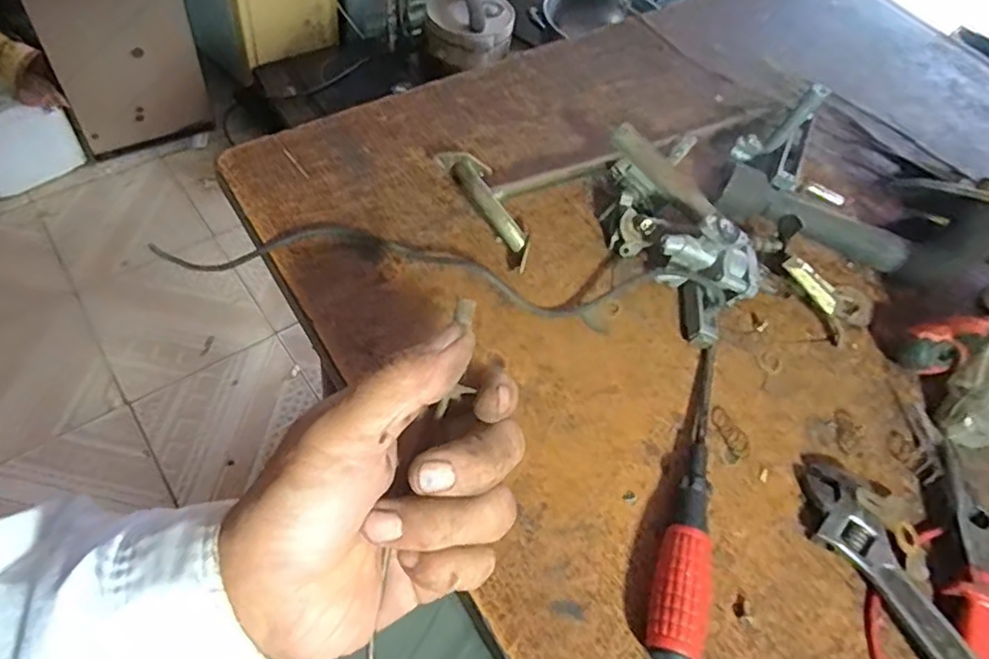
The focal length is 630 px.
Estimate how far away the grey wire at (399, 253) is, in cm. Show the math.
Opposite edges: (149, 243), (609, 300)
True size ~ 26.7 cm
Size in the image = sqrt((609 - 149)**2 + (300 - 243)**2) = 464 px
Distance from the camera = focal length * true size / size in the image = 630 * 26.7 / 464 = 36.3 cm
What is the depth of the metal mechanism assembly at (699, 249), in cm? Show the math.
Opposite edges: (612, 140), (759, 288)
True size ~ 12.0 cm
Size in the image = sqrt((759 - 612)**2 + (288 - 140)**2) = 209 px
Distance from the camera = focal length * true size / size in the image = 630 * 12.0 / 209 = 36.2 cm
